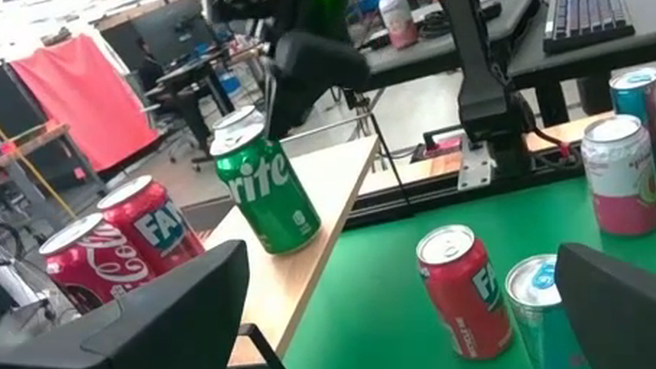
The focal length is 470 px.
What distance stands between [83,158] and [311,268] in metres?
4.54

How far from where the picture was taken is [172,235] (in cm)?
45.7

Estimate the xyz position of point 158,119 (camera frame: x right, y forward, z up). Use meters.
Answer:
(-2.011, 5.711, 0.776)

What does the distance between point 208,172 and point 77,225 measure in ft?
14.37

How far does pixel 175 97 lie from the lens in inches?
168.90

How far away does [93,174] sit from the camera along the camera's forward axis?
4504mm

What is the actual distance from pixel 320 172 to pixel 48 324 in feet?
10.61

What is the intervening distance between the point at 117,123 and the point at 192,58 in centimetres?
168.4

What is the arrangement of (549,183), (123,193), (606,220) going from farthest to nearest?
1. (549,183)
2. (606,220)
3. (123,193)

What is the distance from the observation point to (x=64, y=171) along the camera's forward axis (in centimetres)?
442.1

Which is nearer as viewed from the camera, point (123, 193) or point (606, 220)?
point (123, 193)

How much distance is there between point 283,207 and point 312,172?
0.628 ft

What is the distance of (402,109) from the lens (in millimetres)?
3562

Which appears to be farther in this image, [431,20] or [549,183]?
[431,20]

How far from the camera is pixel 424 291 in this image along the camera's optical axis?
0.57 meters

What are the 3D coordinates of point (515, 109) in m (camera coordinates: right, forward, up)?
(0.253, 0.614, 0.101)

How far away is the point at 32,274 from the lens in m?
3.56

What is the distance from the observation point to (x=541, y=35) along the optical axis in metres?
1.00

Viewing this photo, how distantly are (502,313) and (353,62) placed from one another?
27.4cm

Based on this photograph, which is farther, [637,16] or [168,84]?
[168,84]

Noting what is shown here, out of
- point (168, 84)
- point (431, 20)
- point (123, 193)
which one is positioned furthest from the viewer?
point (168, 84)

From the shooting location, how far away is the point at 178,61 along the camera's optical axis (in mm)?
4306

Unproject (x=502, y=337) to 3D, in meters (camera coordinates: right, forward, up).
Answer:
(0.165, 0.432, -0.145)
